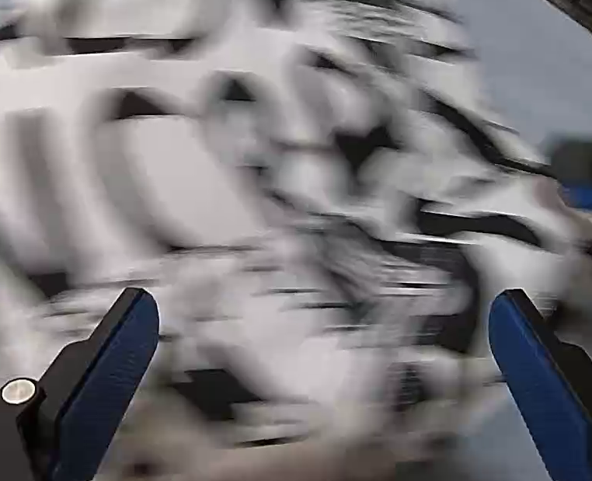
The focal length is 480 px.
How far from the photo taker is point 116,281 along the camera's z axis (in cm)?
20.7

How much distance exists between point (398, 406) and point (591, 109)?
0.881 ft

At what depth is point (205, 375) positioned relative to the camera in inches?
7.42

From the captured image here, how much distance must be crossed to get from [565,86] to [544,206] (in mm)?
141

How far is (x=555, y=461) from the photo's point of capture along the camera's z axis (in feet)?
0.252

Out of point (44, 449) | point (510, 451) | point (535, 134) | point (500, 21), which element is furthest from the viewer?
point (500, 21)

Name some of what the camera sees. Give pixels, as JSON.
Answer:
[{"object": "folded garment", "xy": [228, 201]}]

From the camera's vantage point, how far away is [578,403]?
0.075 meters

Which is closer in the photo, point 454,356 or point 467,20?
point 454,356

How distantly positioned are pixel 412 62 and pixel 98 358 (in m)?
0.297

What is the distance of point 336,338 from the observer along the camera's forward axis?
202 mm

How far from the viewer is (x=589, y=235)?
23.3 centimetres

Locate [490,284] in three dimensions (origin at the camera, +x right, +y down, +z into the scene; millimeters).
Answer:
(92, 23, 218)

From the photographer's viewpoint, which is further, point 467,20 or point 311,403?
point 467,20

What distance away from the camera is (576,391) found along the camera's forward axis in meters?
0.077

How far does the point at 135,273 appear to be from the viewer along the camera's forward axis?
0.210m

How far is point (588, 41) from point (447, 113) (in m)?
0.230

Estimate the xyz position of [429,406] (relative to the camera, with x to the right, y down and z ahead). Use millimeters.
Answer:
(53, 70, 185)
